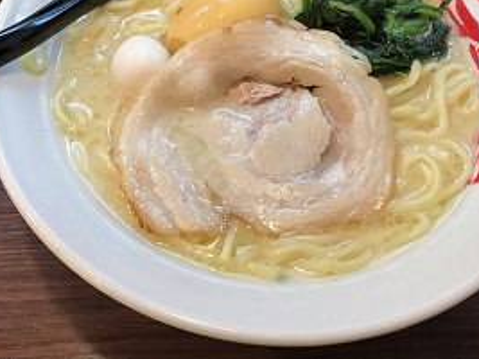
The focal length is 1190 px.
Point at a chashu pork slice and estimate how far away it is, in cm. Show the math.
Position in the image: (257, 133)
Endpoints: (113, 155), (390, 119)
Size in pixels = sqrt((390 - 113)**2 + (155 - 119)**2) = 279 px
True size ~ 10.8 cm
Depth = focal length * true size / size in pixels = 1190 * 10.8 / 279 = 46.1 cm
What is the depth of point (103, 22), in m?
0.516
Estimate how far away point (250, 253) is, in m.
0.438
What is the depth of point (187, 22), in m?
0.501
